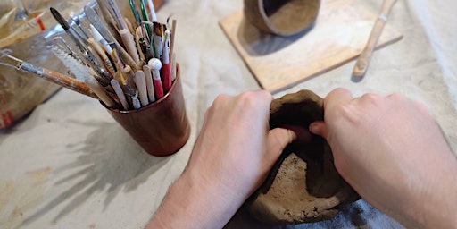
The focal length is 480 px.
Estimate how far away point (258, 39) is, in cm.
84.5
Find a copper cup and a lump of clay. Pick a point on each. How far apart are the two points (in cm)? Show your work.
Copper cup: pixel (158, 122), depth ≈ 61.4 cm
Lump of clay: pixel (300, 171), depth ≈ 60.4 cm
Offset across the image ≈ 19.0 cm
Depth offset = 61.4 - 60.4 = 1.0 cm
Straight-line distance = √(offset across the image² + depth offset²) = √(19.0² + 1.0²) = 19.0 cm
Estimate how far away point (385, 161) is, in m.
0.495
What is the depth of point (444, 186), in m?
0.485
